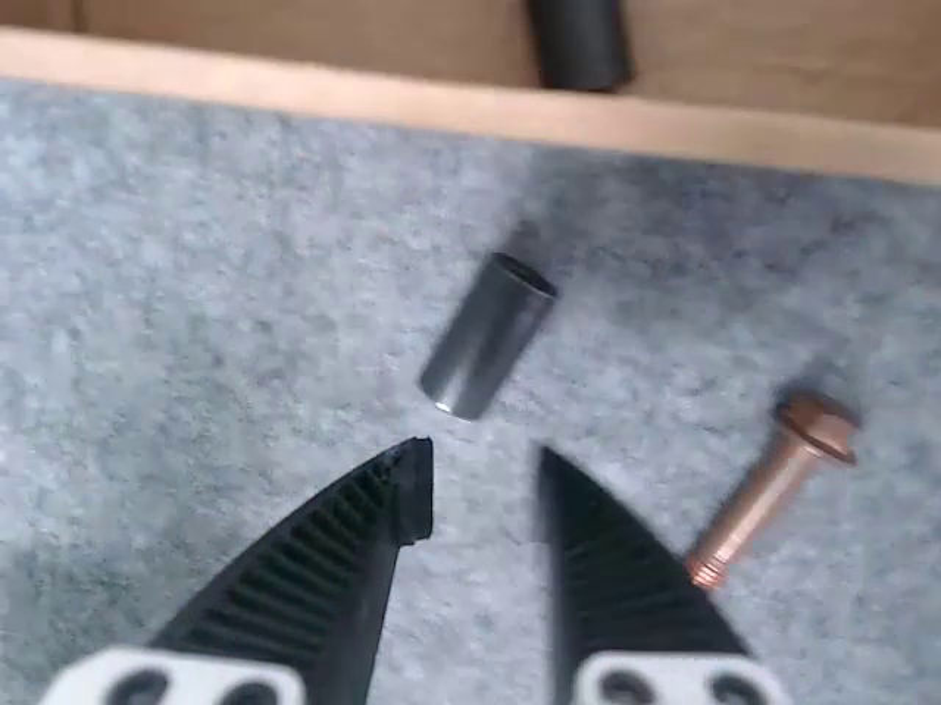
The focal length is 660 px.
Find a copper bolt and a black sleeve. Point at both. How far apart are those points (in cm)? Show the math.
Copper bolt: pixel (765, 491), depth ≈ 15.3 cm
Black sleeve: pixel (485, 338), depth ≈ 14.0 cm
Offset in the image plane ≈ 7.3 cm
Depth offset = 15.3 − 14.0 = 1.3 cm
Distance = √(offset in the image plane² + depth offset²) = √(7.3² + 1.3²) = 7.4 cm
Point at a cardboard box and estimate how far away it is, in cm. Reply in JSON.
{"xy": [443, 112], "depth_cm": 7.6}
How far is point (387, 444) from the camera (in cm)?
16.6
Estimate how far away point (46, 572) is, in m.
0.18
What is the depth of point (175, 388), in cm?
16.4
